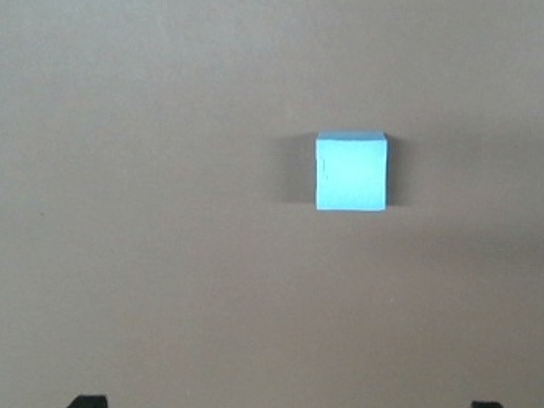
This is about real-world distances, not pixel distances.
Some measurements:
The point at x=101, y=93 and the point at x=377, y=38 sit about 26.1cm from each other.
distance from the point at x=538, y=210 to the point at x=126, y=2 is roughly 42.7cm
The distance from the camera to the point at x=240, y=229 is 59.7cm.
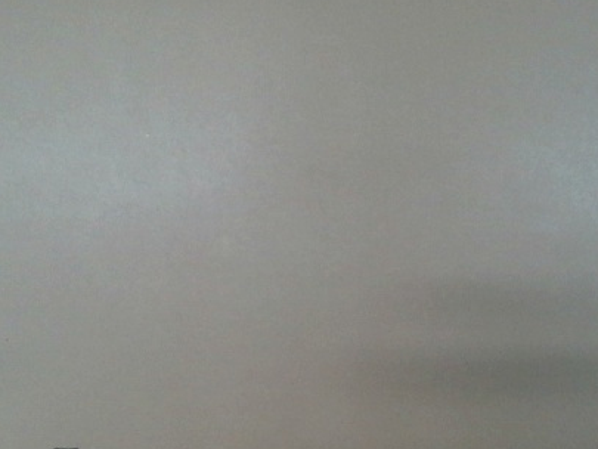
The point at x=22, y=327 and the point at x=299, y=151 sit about 35.2cm from each other.
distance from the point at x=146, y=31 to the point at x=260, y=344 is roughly 34.7cm
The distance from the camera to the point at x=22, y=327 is 60.4cm.
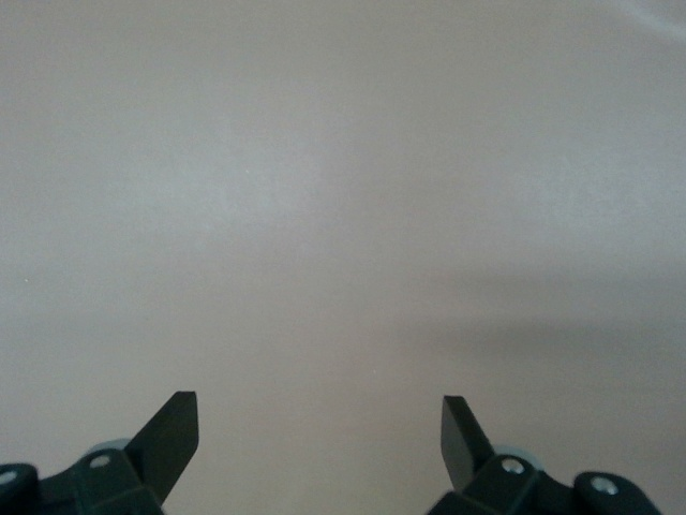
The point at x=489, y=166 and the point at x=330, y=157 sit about 22.5cm from each other.
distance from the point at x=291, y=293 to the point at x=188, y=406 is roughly 46.9cm
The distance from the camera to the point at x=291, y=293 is 61.1cm.
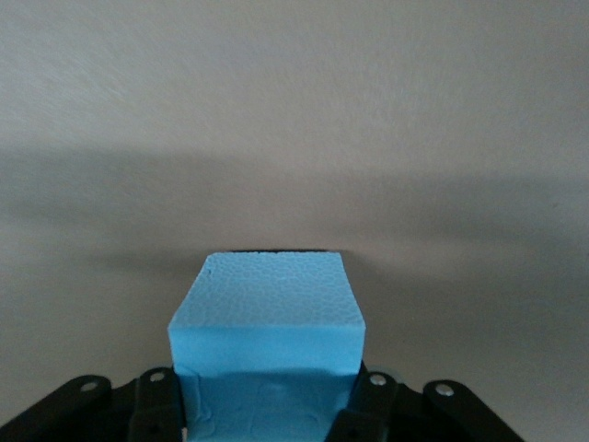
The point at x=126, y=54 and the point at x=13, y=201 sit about 8.0cm from each other.
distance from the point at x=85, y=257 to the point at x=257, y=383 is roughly 10.0cm
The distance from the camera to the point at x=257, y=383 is 11.4cm.
